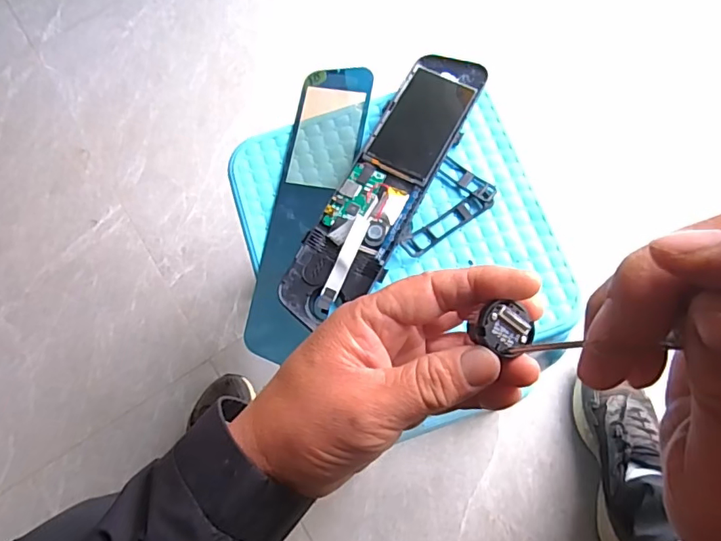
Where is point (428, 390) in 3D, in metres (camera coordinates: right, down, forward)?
(0.030, 0.054, 0.227)

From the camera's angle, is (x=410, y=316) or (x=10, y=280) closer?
(x=410, y=316)

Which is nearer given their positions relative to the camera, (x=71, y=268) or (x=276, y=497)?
(x=276, y=497)

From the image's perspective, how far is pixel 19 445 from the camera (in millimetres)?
878

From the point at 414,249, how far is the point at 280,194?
0.435 feet

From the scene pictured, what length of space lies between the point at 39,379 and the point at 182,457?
806mm

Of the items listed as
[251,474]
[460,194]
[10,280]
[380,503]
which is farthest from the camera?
[10,280]

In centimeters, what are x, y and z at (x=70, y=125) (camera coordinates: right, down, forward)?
(-58.8, -29.4, 102.6)

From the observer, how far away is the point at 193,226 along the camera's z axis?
0.968m

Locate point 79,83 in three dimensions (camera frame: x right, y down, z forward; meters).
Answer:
(-0.581, -0.387, 1.047)

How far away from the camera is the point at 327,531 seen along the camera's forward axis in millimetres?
812

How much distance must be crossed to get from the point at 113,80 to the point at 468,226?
0.924 meters

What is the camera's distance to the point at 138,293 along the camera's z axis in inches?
36.66

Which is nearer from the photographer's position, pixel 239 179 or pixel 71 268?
pixel 239 179

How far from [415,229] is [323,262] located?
88mm

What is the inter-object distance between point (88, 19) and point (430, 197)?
1.016 m

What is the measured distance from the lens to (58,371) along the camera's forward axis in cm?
90.2

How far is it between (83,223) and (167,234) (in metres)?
0.169

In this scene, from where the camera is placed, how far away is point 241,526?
0.780ft

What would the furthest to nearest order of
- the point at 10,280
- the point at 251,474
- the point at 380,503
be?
1. the point at 10,280
2. the point at 380,503
3. the point at 251,474

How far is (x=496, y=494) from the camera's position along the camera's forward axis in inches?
31.82

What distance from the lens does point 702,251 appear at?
117 millimetres

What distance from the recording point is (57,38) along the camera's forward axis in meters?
1.076
